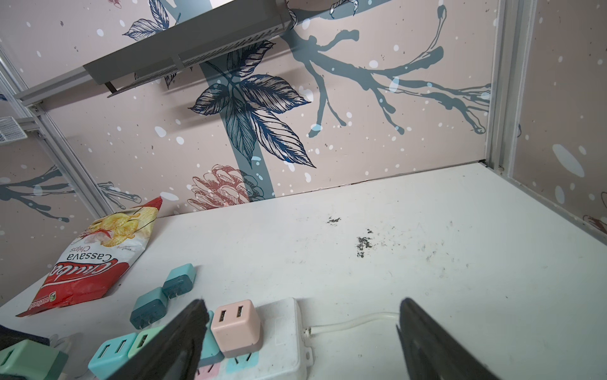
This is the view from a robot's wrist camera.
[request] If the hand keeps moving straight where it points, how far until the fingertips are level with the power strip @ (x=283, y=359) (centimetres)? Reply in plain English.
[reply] Along the tool axis, the power strip @ (x=283, y=359) sits beyond the tool tip by 5.8 centimetres.
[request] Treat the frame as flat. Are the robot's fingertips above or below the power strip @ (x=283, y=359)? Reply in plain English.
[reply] In the frame, the robot's fingertips are above the power strip @ (x=283, y=359).
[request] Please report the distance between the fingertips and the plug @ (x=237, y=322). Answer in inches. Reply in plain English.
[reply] The plug @ (x=237, y=322) sits 6.0 inches from the gripper's fingertips.
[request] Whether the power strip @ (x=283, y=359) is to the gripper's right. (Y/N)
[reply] N
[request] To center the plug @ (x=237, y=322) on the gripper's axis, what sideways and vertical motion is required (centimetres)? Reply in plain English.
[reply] Aligning the claw with the plug @ (x=237, y=322) in the gripper's frame takes 6.3 centimetres to the left and 12.0 centimetres down.
